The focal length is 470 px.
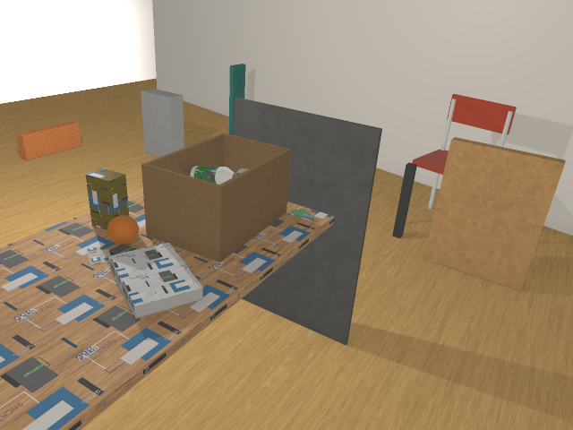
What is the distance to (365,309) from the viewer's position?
7.808 feet

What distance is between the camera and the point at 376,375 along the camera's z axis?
197.7cm

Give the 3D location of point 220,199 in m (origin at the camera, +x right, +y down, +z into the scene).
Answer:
(-0.165, -0.039, 1.187)

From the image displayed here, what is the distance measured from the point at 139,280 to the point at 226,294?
0.208 m

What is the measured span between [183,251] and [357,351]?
1116mm

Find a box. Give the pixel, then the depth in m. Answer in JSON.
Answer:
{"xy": [106, 196], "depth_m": 1.330}

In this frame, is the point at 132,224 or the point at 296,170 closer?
the point at 132,224

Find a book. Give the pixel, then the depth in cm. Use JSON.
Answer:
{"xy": [154, 279], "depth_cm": 111.9}

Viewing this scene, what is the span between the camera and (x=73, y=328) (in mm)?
1000

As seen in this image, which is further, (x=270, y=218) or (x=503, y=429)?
(x=503, y=429)

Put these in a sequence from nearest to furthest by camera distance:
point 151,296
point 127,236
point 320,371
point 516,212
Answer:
point 151,296, point 127,236, point 320,371, point 516,212

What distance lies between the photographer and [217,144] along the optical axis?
1549 mm

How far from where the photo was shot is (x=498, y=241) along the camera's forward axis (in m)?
2.590

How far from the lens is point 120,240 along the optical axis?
4.213 feet

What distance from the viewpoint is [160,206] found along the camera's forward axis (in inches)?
51.14

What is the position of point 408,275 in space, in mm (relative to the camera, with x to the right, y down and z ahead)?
(697, 345, 2693)

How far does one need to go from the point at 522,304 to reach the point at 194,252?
6.475 ft

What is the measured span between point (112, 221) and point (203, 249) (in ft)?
0.857

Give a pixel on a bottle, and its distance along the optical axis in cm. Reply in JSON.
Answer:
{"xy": [213, 174], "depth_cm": 139.3}

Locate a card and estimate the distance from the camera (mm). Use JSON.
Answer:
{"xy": [98, 254], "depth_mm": 1261}

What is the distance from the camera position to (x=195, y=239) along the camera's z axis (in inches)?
50.45
